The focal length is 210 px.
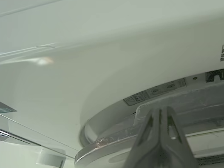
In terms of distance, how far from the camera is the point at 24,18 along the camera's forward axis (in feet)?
0.544

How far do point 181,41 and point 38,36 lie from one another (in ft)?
0.309

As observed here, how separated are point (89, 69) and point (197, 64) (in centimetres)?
8.0

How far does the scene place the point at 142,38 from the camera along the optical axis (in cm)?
13.4

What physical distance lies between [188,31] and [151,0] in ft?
0.102

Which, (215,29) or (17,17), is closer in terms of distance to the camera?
(215,29)

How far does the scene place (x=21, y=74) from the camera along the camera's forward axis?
0.575 feet

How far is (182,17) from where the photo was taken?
12.2cm

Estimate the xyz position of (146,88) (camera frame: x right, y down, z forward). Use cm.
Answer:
(2.8, 0.3, 17.3)

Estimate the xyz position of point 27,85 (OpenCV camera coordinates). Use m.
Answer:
(-0.065, 0.001, 0.187)

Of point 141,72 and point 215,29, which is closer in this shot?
point 215,29

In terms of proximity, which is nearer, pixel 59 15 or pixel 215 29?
pixel 215 29

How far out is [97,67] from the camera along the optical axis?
16.2 centimetres

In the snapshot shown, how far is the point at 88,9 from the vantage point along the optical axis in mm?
148

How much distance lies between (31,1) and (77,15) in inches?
1.72

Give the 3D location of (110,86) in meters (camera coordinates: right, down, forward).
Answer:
(-0.001, 0.002, 0.182)

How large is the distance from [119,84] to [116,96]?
13 mm

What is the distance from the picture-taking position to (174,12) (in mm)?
124

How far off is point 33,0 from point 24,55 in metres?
0.045

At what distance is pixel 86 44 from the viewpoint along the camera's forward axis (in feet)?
0.473

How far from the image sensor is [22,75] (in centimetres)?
17.5
